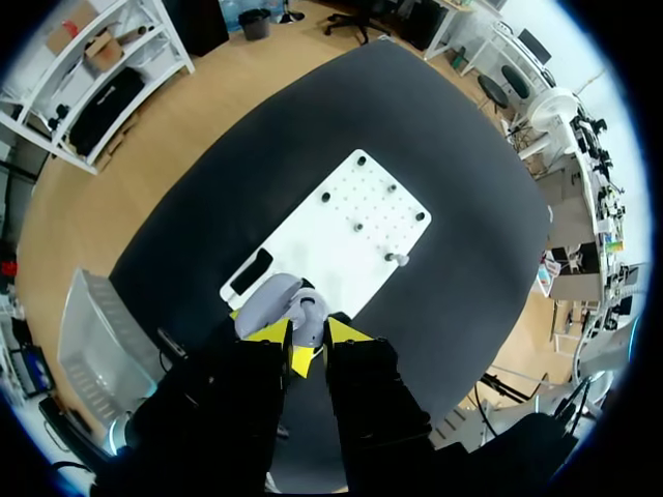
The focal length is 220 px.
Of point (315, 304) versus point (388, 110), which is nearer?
point (315, 304)

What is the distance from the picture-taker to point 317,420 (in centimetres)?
26.6

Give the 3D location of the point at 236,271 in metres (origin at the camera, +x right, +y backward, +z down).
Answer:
(-0.112, -0.289, 0.041)

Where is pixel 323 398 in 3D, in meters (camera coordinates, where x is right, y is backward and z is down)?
(0.009, -0.273, 0.238)

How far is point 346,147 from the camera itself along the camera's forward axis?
31.7cm

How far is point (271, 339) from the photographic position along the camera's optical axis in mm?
91

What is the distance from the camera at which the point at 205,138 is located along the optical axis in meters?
1.082

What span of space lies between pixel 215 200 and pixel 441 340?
16.58 inches

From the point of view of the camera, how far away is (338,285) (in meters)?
0.288

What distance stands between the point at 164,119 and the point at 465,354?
74.52 inches

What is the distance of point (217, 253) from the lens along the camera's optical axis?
0.291 metres

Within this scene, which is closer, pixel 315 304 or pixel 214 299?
pixel 315 304

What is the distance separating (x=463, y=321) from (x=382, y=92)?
44.4 centimetres

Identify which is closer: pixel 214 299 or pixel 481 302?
pixel 214 299

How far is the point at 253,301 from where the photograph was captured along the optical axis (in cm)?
11.3

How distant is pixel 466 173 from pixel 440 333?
29.2cm

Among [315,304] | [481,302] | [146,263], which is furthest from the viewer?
[481,302]

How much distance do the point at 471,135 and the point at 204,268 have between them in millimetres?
563

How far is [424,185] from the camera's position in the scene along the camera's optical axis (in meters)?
0.318

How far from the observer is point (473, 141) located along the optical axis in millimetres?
339

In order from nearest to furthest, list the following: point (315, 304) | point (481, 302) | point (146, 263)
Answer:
point (315, 304), point (146, 263), point (481, 302)

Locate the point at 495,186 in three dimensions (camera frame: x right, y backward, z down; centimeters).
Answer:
(36.7, -33.1, -11.4)

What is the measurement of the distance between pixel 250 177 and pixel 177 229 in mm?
140
